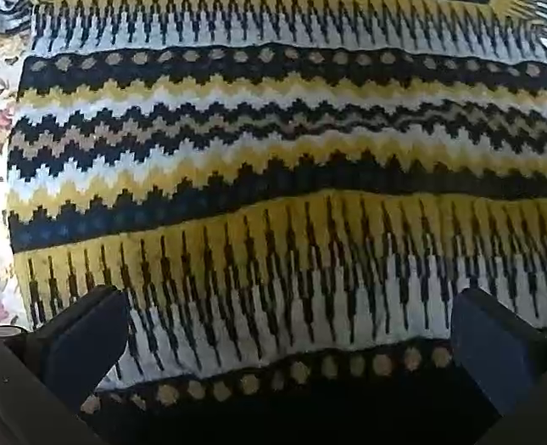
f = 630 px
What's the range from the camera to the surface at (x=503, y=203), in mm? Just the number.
351
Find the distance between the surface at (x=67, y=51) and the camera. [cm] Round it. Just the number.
39
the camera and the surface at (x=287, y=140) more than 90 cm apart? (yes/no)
No.
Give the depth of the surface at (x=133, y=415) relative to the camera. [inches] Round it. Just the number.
12
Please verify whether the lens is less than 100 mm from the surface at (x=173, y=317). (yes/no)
No.
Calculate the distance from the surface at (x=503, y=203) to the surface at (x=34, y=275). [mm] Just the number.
265
